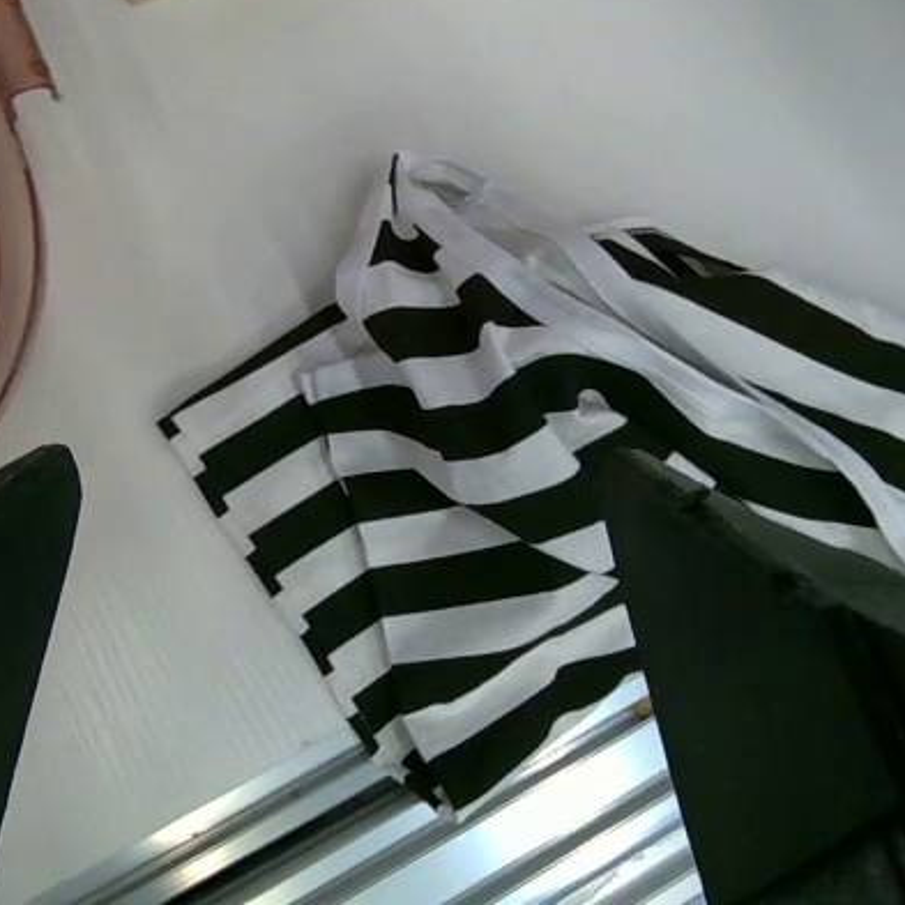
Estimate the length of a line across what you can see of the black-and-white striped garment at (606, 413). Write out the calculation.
Physical span ≈ 26.8 cm
Edges: (247, 558), (871, 308)
Span in the image = √((871 − 247)² + (558 − 308)²) = 672 px
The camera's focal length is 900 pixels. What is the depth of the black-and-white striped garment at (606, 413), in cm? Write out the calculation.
Depth = focal length × physical span / span in the image = 900 × 26.8 / 672 = 35.9 cm
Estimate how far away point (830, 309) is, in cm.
34.6
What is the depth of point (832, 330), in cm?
34.6
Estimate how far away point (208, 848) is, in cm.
34.5
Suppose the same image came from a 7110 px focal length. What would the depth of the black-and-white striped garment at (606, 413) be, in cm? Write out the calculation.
Depth = focal length × physical span / span in the image = 7110 × 26.8 / 672 = 283.6 cm
